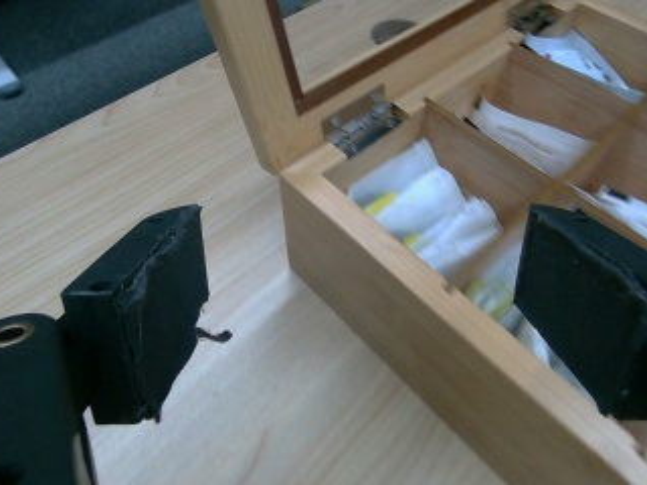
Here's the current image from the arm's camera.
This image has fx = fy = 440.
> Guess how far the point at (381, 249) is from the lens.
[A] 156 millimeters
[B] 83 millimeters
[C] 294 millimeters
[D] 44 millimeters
A
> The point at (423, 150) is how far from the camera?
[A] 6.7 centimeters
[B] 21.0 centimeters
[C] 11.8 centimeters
B
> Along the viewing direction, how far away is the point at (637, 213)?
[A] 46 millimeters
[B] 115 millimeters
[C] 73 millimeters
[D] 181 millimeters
D
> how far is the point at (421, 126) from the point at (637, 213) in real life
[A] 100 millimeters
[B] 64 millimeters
A
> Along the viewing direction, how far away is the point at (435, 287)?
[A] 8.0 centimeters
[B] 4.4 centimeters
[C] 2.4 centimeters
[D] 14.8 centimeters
D
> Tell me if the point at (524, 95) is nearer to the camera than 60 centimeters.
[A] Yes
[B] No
A
